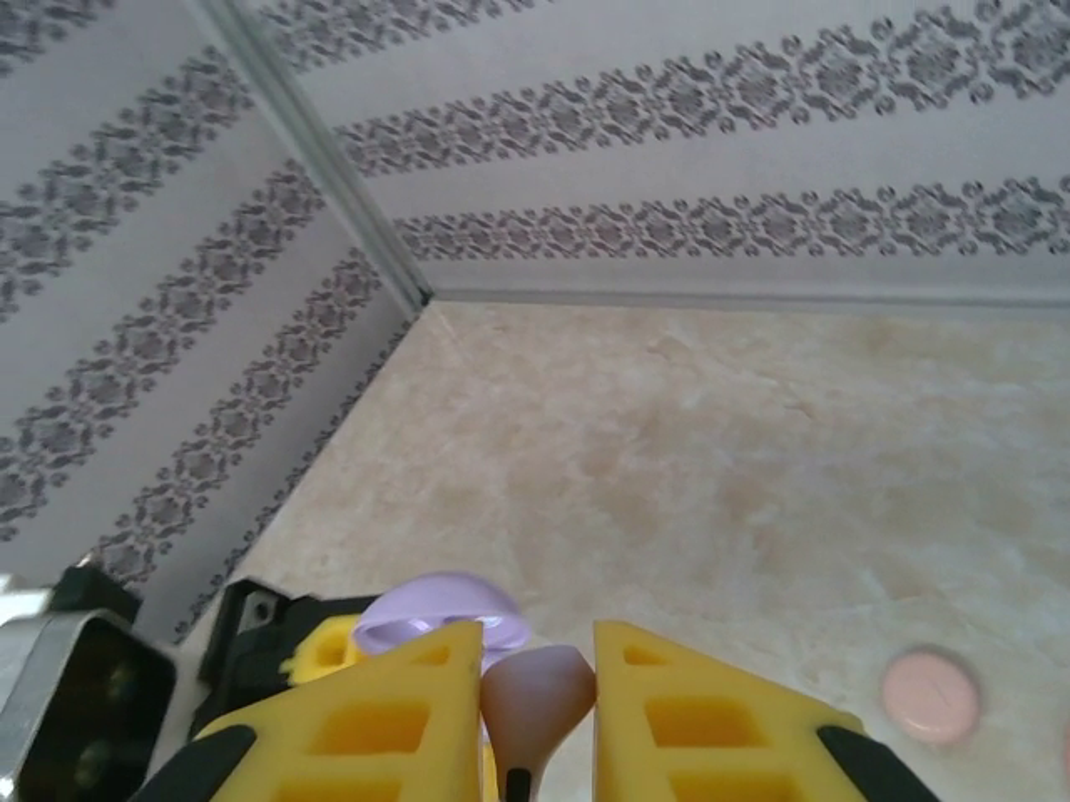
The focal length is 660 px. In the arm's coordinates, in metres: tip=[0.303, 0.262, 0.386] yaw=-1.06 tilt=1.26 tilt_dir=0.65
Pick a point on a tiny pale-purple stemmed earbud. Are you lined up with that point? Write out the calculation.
Tiny pale-purple stemmed earbud: pixel (535, 699)
Going straight down, the gripper lands at: (539, 656)
Gap right in the picture ≈ -0.001 m
Gap up in the picture ≈ -0.005 m
Picture right, in the arm's axes = (cos(yaw), sin(yaw)) = (cos(-1.06), sin(-1.06)) = (0.489, -0.872)
Picture up, in the arm's axes = (-sin(yaw), cos(yaw)) = (0.872, 0.489)
Move = gap right × picture right + gap up × picture up = -0.001 × (0.489, -0.872) + (-0.005) × (0.872, 0.489) = (-0.005, -0.002) m
Target = tip + move = (0.303, 0.262) + (-0.005, -0.002) = (0.298, 0.260) m
Distance to move = √((-0.005)² + (-0.002)²) = 0.005 m
Lined up (within 0.02 m)? 0.005 < 0.02, so yes
